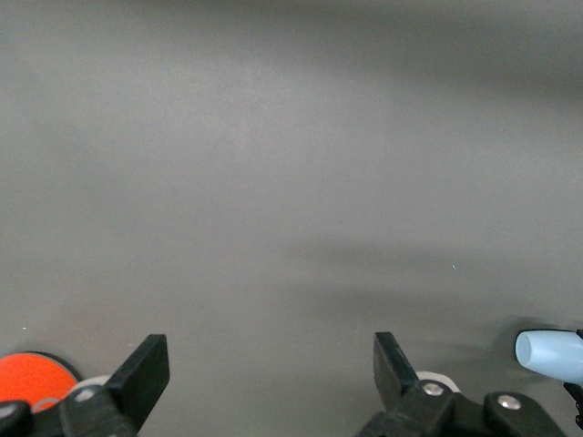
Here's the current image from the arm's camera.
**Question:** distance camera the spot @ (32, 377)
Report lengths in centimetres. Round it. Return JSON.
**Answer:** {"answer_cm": 58}

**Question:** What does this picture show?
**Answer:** Two black gripper fingers reach in over a mostly empty grey surface, with a bright orange rounded thing at the lower left and a pale blue rounded thing at the right edge.

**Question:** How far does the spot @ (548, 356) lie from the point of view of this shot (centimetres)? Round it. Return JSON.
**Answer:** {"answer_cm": 52}

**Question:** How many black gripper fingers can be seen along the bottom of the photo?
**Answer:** Two

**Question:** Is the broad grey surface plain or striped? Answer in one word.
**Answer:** Plain

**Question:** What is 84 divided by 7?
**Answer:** 12

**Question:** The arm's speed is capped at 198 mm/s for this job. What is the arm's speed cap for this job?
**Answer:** 198 mm/s

